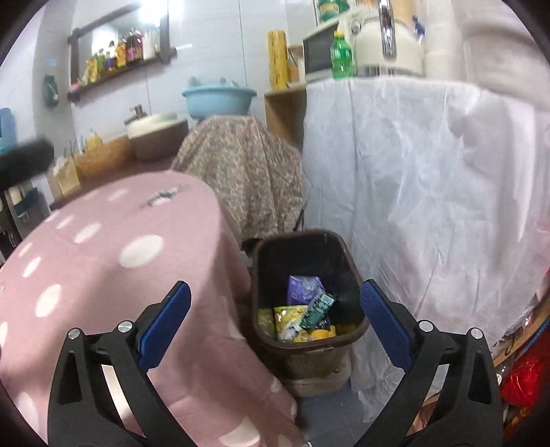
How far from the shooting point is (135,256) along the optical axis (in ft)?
0.77

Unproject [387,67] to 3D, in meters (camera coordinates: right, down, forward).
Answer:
(0.234, -0.323, 0.302)

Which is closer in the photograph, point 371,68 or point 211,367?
point 211,367

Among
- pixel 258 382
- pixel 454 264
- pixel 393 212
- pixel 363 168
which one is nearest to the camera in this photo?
pixel 454 264

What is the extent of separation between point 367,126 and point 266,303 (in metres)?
0.46

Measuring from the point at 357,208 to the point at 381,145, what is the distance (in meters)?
0.16

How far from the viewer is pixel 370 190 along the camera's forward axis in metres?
0.39

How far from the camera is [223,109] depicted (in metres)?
0.77

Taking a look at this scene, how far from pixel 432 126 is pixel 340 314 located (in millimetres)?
468

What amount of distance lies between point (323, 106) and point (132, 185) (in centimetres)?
58.7

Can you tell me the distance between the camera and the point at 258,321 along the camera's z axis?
1.074ft

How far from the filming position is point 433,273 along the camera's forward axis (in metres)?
0.24

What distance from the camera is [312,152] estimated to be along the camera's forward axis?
600 millimetres

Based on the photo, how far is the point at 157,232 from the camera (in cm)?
28.0

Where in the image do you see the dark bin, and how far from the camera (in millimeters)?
(305, 347), 275 millimeters

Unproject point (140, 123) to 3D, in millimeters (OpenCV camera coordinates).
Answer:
(-515, -379, 619)

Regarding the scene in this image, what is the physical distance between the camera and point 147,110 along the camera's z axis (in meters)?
0.94

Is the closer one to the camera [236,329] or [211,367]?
[211,367]
